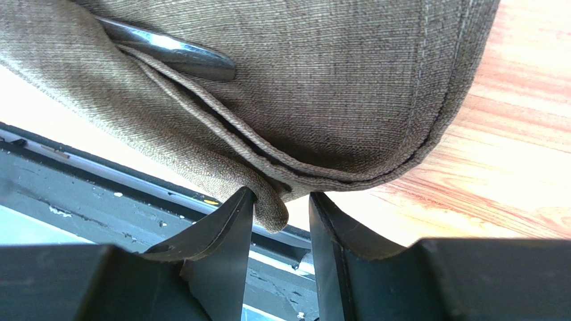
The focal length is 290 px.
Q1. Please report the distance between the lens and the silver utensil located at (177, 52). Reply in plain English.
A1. The photo places the silver utensil located at (177, 52) at a depth of 4.8 inches.

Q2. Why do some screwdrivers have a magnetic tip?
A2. A magnetic tip holds a steel screw in place so it doesn't fall off while you line it up.

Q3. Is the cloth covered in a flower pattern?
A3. No, it's plain.

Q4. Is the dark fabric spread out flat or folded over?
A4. It is folded over on itself, with one part bunched near the gripper.

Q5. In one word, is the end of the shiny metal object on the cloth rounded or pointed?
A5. Rounded

